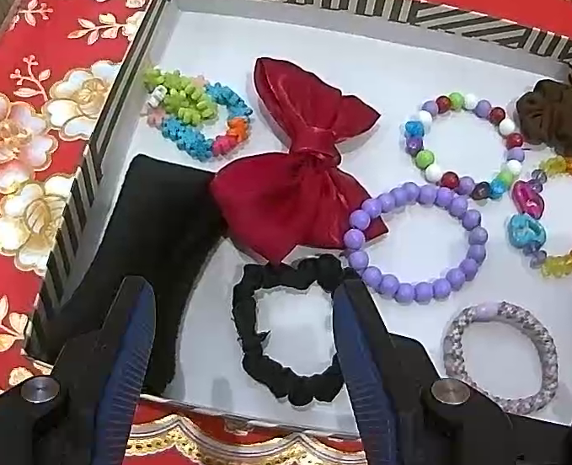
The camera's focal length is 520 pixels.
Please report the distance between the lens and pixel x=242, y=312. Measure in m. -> 0.221 meters
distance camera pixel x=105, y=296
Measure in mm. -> 192 millimeters
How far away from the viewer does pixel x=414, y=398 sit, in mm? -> 84 millimeters
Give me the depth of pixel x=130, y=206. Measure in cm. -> 21.1 centimeters
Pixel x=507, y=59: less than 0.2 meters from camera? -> Nope
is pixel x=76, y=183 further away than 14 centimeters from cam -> Yep
